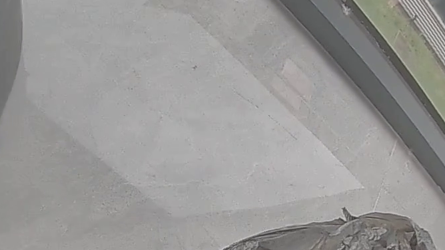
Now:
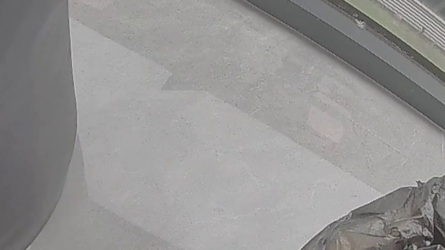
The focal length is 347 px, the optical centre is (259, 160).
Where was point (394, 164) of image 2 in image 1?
[338, 160]
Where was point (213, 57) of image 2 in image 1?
[183, 11]
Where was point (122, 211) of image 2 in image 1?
[52, 159]
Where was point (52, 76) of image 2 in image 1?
out of view
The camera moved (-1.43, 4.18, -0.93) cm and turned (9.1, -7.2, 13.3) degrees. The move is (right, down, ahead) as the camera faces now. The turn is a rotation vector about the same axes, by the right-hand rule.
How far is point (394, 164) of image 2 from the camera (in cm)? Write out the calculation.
In image 1: (338, 160)
Lens distortion: too large to triangulate
Depth ≈ 53.9 cm
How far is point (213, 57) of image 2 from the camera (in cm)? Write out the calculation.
In image 1: (183, 11)
Lens distortion: too large to triangulate
Depth ≈ 48.9 cm
